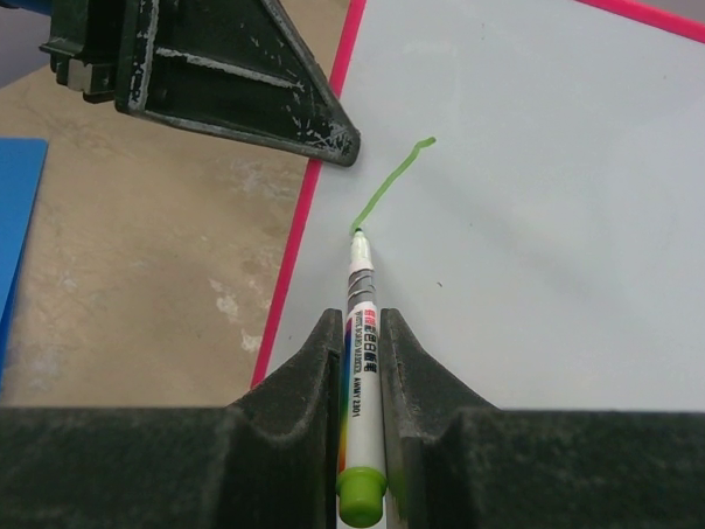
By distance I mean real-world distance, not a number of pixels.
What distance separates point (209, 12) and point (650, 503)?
186mm

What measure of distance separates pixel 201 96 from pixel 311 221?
0.216 feet

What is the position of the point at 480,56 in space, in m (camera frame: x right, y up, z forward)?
(0.048, 0.078, 0.190)

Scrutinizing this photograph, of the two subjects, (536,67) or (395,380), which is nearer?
(395,380)

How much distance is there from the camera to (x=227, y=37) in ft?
0.58

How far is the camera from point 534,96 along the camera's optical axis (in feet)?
0.63

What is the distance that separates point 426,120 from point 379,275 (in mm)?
68

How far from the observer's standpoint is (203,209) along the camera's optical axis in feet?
1.37

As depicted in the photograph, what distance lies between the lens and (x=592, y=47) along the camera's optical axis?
0.603ft

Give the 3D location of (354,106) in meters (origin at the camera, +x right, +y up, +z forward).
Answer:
(0.001, 0.062, 0.201)

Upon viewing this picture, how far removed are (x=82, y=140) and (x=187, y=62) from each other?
12.19 inches

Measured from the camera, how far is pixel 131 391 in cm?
33.4

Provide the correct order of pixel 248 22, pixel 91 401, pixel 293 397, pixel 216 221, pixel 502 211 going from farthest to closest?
pixel 216 221 > pixel 91 401 > pixel 502 211 > pixel 248 22 > pixel 293 397

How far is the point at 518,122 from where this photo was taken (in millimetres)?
196

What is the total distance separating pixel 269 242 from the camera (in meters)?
0.41

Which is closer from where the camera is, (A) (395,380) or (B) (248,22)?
(A) (395,380)

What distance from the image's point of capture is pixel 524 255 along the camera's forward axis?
0.21 m
